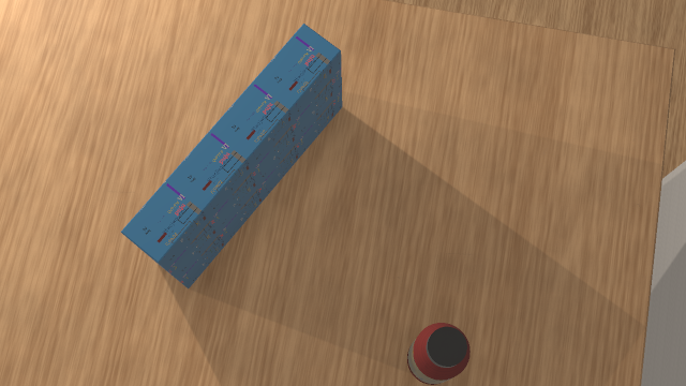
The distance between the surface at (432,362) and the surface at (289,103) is 23.4 cm.
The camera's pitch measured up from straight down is 15 deg.
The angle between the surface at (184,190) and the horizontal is 0 deg.
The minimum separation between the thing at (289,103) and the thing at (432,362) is 19.0 cm.
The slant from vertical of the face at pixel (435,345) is 90 deg.
